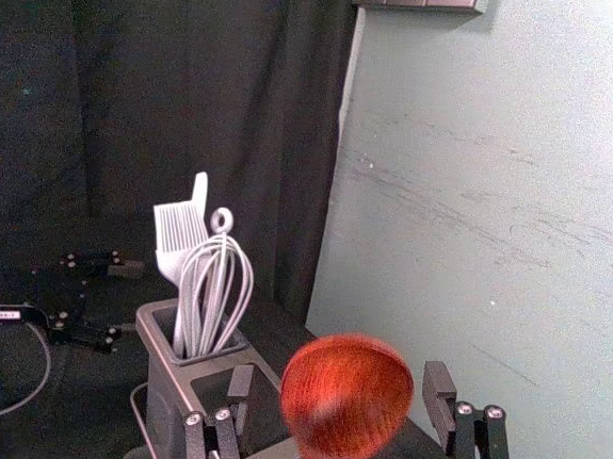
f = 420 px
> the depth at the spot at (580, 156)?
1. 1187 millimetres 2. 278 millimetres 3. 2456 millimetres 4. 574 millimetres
4. 574 millimetres
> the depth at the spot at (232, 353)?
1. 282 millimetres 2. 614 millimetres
1. 282 millimetres
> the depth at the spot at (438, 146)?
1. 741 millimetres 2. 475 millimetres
1. 741 millimetres
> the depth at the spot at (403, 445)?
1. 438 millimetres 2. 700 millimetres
1. 438 millimetres
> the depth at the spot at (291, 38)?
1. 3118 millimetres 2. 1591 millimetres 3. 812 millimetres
3. 812 millimetres
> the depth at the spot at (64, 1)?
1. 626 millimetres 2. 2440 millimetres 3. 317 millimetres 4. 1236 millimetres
1. 626 millimetres
